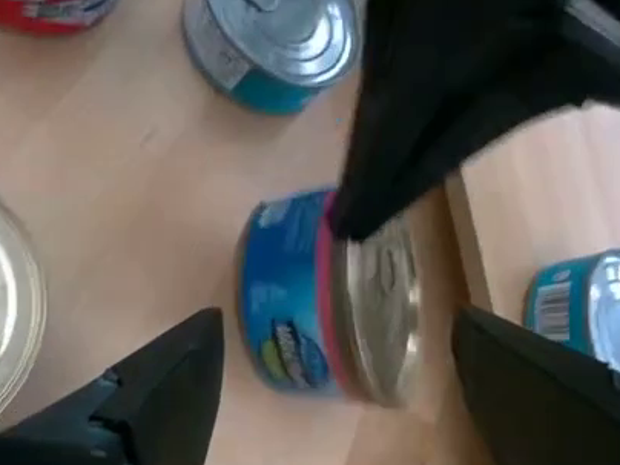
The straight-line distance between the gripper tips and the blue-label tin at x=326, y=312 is 0.04 meters.
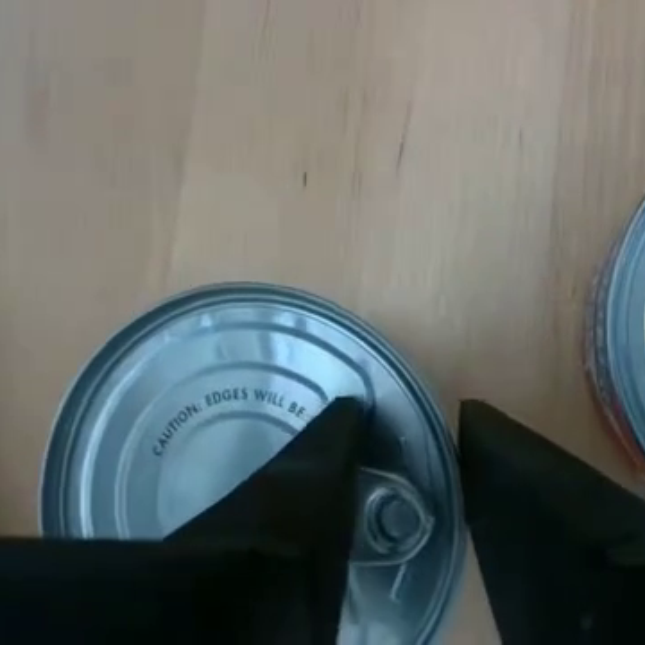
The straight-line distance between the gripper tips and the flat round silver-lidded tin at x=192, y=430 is 0.04 meters.
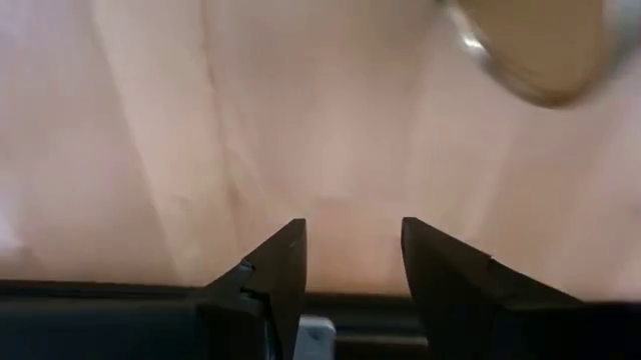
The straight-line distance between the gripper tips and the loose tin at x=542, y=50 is 0.11 meters.
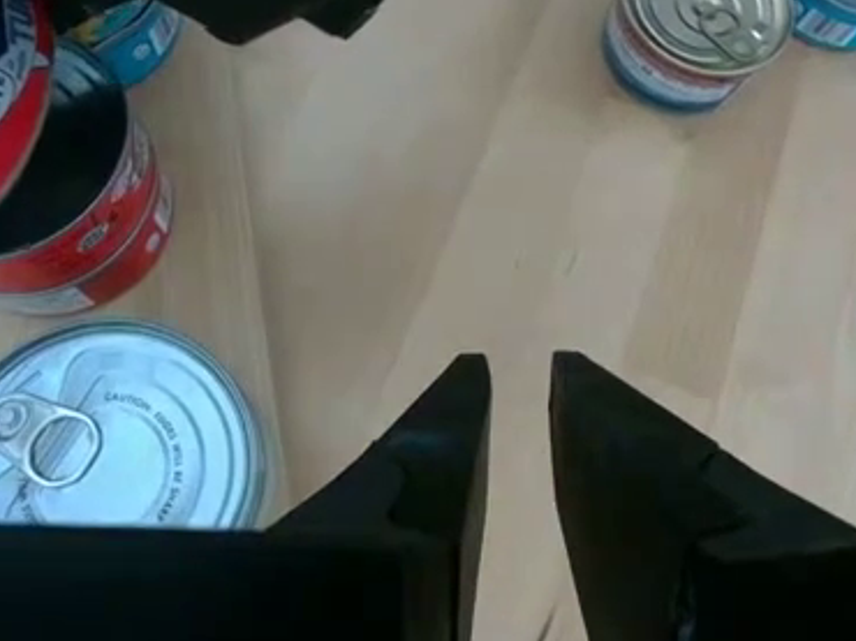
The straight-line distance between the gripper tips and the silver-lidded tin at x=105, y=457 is 0.15 meters.
